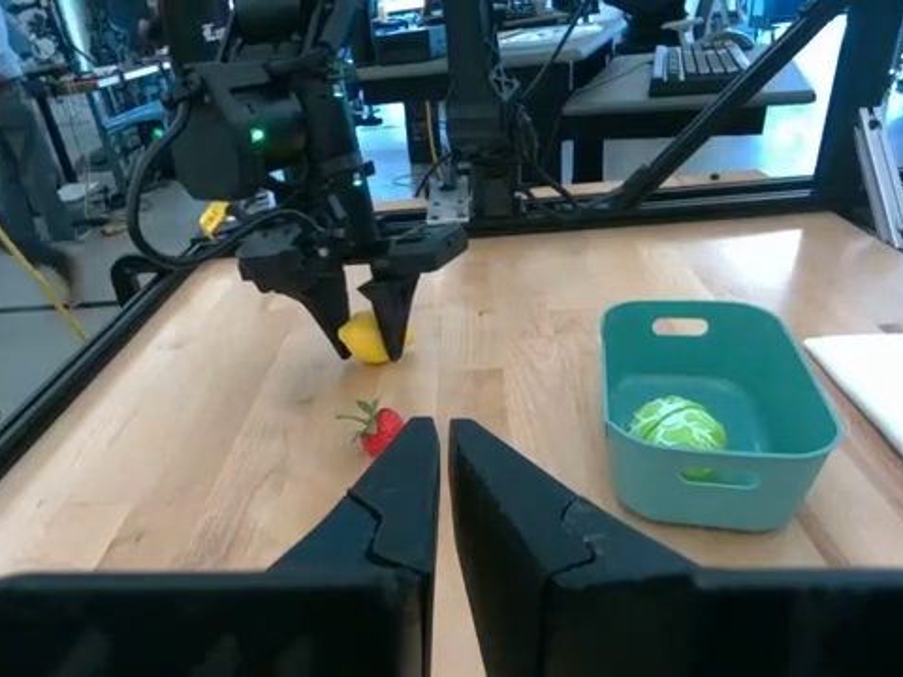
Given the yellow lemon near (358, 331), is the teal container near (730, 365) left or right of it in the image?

right

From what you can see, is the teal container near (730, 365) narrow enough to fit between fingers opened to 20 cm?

yes

